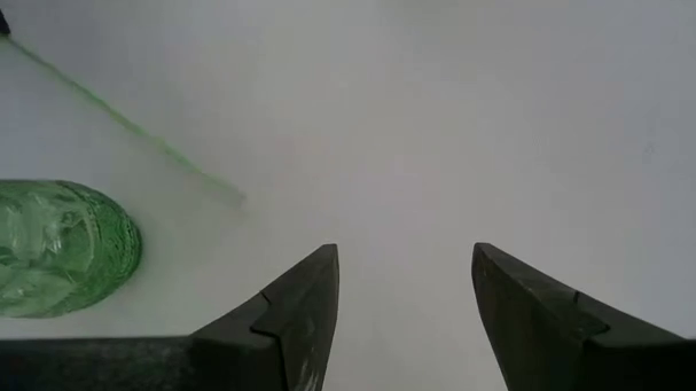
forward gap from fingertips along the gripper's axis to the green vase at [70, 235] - 7 cm.
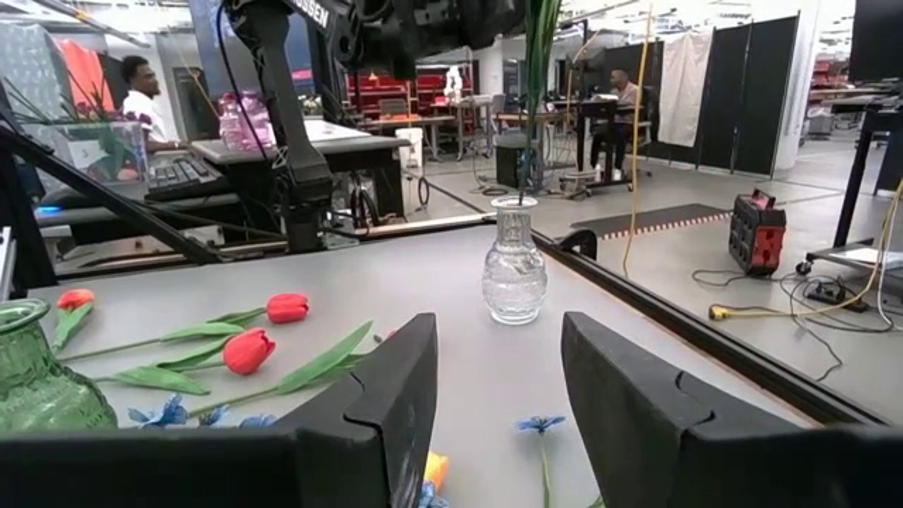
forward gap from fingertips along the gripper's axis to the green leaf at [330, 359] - 27 cm.
